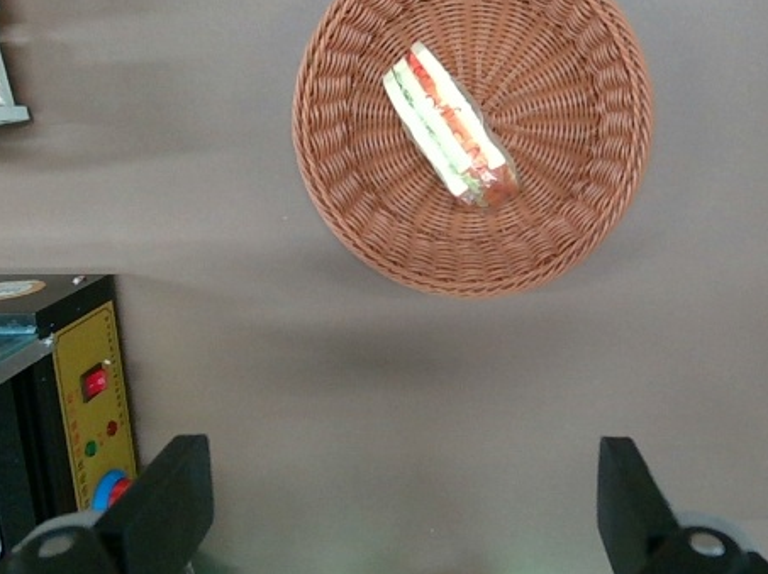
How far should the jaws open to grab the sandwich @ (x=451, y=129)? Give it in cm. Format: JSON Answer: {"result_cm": 5.0}
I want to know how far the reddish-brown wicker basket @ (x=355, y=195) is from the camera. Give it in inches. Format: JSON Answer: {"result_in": 22.9}
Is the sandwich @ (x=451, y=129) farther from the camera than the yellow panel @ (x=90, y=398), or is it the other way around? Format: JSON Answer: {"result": "yellow panel"}
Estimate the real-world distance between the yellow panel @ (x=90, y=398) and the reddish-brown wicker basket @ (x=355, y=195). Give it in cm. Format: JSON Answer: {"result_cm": 29.8}
